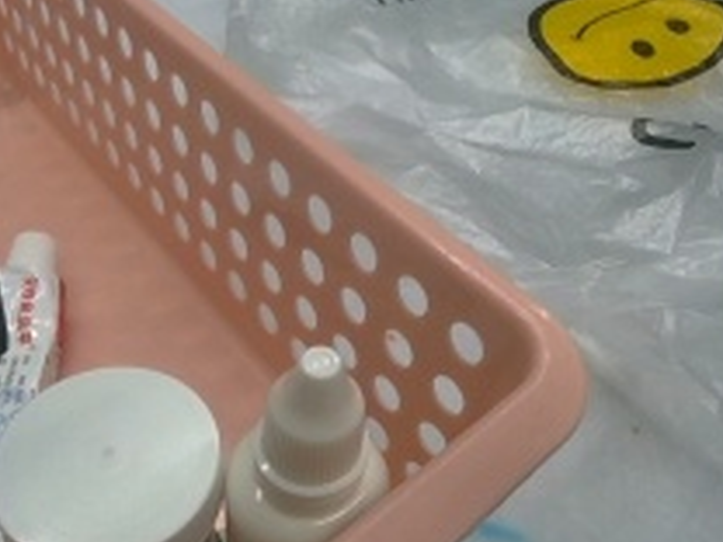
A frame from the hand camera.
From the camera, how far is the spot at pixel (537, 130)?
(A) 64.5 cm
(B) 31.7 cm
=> B
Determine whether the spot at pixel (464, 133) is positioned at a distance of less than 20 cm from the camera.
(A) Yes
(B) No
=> B
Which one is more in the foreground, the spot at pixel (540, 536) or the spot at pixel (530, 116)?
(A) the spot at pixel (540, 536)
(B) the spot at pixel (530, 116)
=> A
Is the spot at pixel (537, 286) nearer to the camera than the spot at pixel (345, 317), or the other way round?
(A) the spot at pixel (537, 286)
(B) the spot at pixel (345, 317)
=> B
